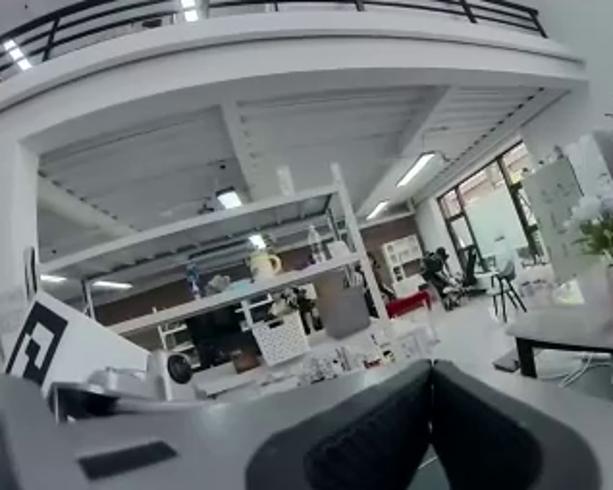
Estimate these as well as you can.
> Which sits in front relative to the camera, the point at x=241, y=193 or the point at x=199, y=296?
The point at x=199, y=296
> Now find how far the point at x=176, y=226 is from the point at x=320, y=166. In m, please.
2.69 meters
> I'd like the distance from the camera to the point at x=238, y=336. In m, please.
6.53 meters
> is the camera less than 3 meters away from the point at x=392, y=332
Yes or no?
Yes
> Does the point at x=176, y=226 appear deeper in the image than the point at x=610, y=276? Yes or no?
Yes
